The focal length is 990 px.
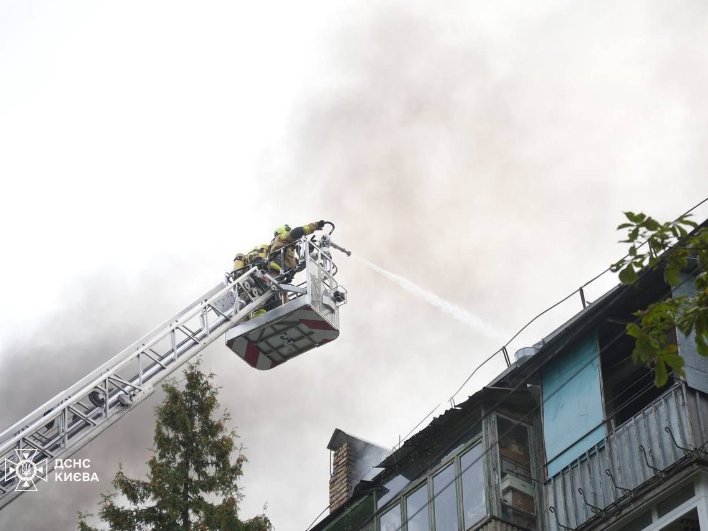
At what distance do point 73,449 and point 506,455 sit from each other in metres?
7.75

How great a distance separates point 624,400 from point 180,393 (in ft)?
37.3

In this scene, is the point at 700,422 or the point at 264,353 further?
the point at 264,353

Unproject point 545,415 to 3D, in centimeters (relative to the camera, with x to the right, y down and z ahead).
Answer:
(305, 238, 1565)

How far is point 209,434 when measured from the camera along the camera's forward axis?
22408 millimetres

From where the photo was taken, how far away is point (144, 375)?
1920 cm

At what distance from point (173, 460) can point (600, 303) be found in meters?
11.2

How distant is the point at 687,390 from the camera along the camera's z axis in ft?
40.9

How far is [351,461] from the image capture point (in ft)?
74.0

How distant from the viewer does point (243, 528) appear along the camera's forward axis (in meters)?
20.7

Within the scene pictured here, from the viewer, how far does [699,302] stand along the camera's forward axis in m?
7.99

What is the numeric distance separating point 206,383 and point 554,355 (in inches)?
401

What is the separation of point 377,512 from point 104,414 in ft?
17.4

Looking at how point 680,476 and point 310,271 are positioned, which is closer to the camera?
point 680,476

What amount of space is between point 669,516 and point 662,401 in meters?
1.50

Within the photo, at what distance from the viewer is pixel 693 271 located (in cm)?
1412

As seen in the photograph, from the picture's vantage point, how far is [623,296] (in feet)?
48.5

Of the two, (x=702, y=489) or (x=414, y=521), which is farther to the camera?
(x=414, y=521)

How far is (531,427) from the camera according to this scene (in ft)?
53.1

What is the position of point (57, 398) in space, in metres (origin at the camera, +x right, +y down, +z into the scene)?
(-5.30, 2.38, 17.69)

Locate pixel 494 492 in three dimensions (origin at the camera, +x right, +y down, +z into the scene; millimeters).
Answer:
(2135, 3454, 15027)

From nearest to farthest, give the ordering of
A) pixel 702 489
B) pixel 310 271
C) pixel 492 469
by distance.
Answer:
pixel 702 489, pixel 492 469, pixel 310 271

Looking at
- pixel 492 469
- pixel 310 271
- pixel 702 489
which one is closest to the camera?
pixel 702 489
